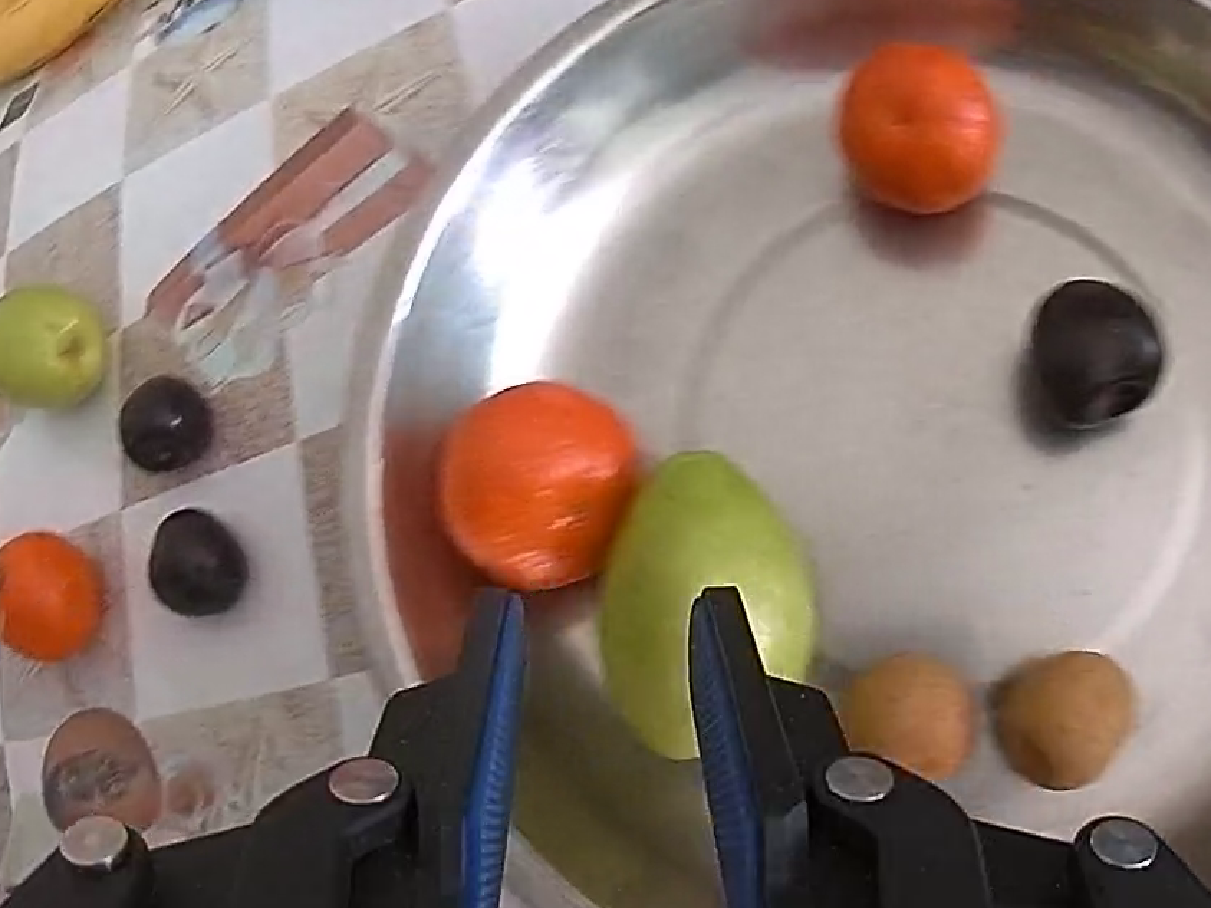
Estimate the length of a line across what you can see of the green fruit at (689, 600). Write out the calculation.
Actual size ≈ 3.9 cm
Endpoints: (604, 663), (790, 528)
Apparent size = √((790 - 604)² + (663 - 528)²) = 230 px
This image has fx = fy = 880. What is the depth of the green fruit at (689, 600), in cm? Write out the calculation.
Depth = focal length · actual size / apparent size = 880 · 3.9 / 230 = 14.9 cm
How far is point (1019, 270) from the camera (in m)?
0.176
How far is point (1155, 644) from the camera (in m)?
0.141
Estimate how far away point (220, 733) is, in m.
0.193
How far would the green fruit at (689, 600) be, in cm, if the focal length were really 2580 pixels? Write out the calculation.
Depth = focal length · actual size / apparent size = 2580 · 3.9 / 230 = 43.7 cm
